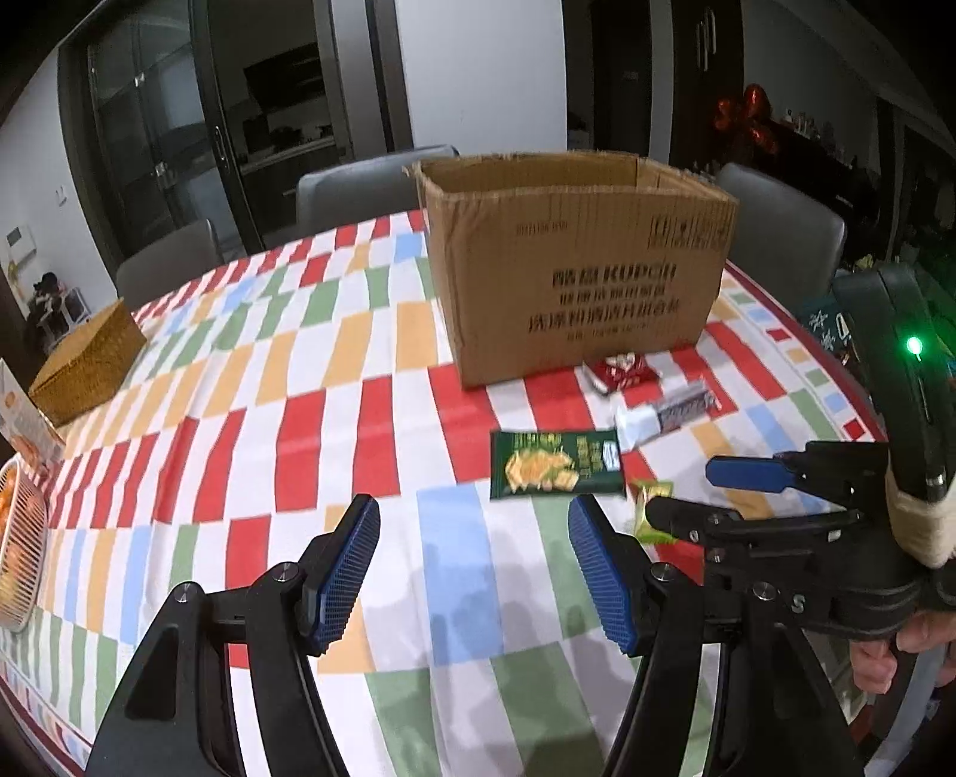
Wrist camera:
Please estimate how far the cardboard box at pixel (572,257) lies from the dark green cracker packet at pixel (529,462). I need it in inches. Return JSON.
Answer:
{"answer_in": 5.2}
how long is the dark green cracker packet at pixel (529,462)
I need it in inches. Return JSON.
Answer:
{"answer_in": 3.2}
